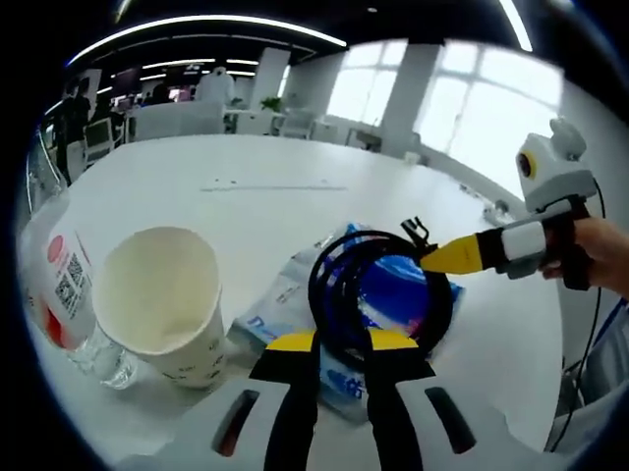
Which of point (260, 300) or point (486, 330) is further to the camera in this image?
point (486, 330)

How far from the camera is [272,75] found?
3616 mm

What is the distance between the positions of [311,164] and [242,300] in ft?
1.515

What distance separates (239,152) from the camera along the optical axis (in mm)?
501

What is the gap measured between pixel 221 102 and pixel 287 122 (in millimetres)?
2183

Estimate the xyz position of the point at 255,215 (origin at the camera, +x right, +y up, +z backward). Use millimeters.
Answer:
(-108, 35, -264)

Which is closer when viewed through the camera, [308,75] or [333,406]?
[333,406]

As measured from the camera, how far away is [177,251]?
0.289 feet

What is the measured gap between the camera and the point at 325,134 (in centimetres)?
294.0

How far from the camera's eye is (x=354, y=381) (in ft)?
0.378

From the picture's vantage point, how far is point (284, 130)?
265.8 centimetres

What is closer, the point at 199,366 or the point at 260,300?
the point at 199,366

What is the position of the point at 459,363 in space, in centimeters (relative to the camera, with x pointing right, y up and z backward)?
(11.8, -11.7, -14.8)

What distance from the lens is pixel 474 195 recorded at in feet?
3.647

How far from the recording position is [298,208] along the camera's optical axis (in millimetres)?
312

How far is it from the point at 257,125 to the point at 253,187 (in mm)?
2827

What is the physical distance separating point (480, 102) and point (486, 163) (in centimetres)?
74.6

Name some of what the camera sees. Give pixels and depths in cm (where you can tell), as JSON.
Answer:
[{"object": "black cable", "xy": [378, 294]}, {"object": "paper cup", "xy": [162, 299], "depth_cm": 9.3}, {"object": "blue packet", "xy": [408, 294], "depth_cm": 17.2}]
